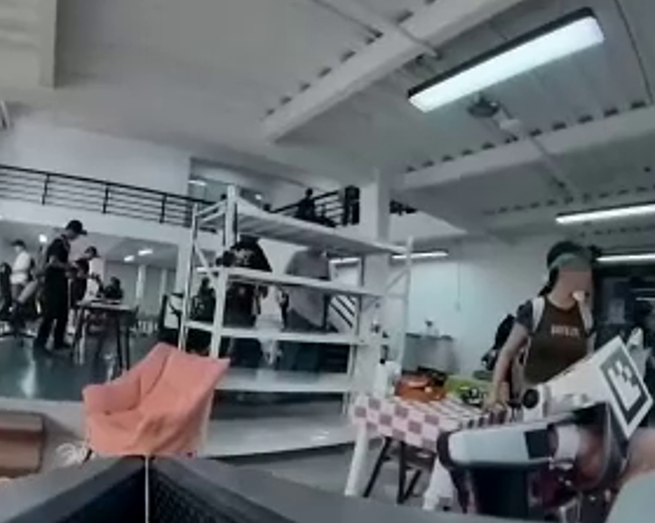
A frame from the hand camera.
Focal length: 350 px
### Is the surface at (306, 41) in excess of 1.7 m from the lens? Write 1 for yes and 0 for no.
1

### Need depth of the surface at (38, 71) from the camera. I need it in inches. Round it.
roughly 71 in

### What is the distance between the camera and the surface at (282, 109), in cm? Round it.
roughly 294 cm

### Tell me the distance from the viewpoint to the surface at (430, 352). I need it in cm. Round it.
roughly 680 cm

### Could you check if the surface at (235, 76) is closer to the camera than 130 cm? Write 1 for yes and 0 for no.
0

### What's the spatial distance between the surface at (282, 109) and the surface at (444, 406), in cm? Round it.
roughly 244 cm

